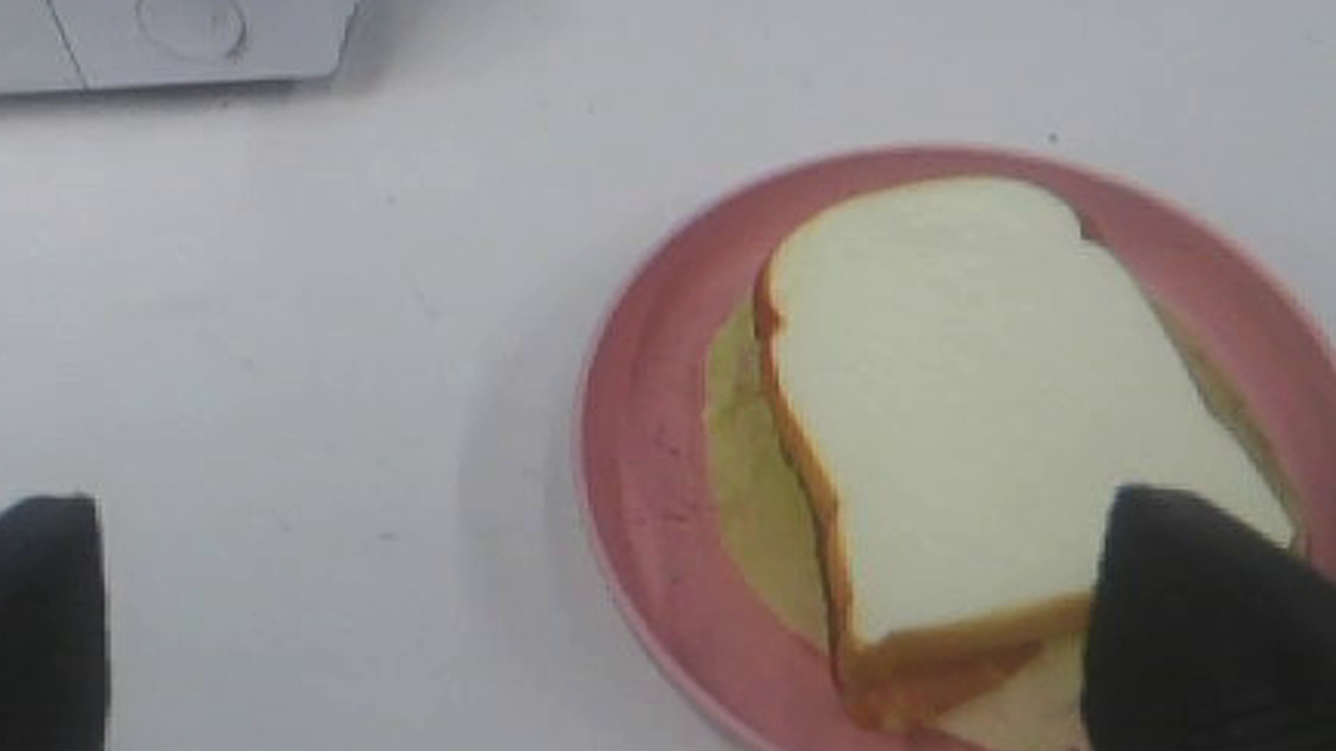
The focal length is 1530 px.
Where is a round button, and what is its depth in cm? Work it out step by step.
Location: (189, 16)
Edges: (140, 20), (241, 20)
Size in pixels = 241 - 140 = 101 px
Actual size: about 3.5 cm
Depth = focal length * actual size / size in pixels = 1530 * 3.5 / 101 = 53.0 cm
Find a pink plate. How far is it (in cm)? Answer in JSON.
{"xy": [691, 601], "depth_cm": 40.6}
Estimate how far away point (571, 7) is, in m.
0.59
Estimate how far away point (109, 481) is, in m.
0.46
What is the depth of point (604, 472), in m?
0.43
